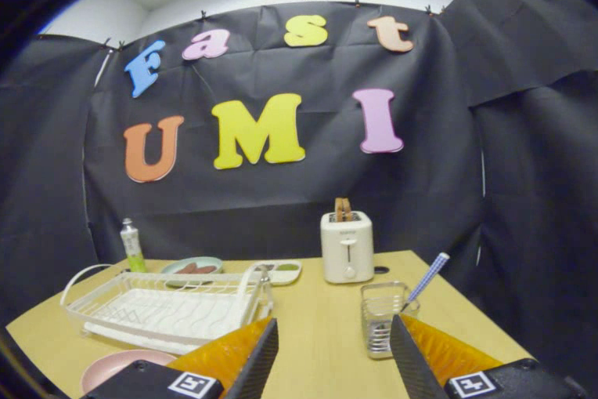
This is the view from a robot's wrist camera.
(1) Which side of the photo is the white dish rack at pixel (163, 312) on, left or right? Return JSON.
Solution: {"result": "left"}
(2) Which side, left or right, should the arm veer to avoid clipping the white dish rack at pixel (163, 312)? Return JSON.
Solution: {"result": "right"}
